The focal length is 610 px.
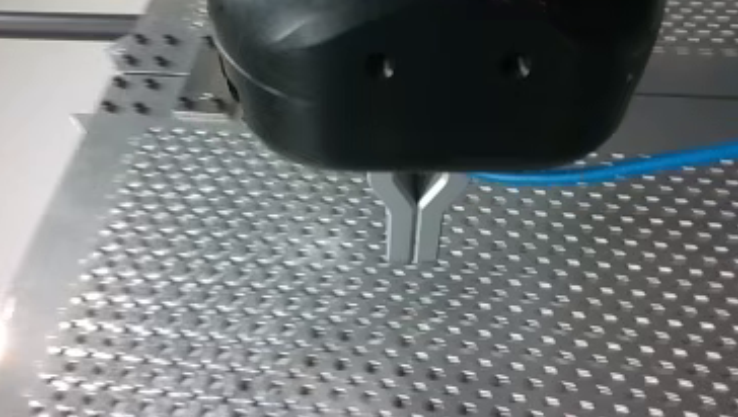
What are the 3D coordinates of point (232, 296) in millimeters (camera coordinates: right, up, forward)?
(-96, -62, 433)

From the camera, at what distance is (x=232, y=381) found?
0.40 meters

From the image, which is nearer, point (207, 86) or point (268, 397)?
point (268, 397)

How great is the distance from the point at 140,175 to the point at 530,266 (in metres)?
0.32

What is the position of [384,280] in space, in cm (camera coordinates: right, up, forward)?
(1.1, -5.1, 43.1)

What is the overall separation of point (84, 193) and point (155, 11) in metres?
0.23

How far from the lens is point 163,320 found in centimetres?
42.5

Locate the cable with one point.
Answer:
(641, 167)

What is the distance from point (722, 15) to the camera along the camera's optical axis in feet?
1.86

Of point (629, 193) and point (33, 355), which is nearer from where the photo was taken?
point (33, 355)

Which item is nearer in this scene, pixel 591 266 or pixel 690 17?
pixel 591 266

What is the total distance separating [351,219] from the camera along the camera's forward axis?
0.46m

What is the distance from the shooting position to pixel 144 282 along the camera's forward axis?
1.460 feet

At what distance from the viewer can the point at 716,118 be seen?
495 mm

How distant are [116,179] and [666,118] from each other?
1.466ft

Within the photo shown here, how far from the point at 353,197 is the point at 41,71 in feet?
1.21

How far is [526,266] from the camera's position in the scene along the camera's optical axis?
1.408 feet

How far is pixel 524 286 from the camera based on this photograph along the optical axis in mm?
420
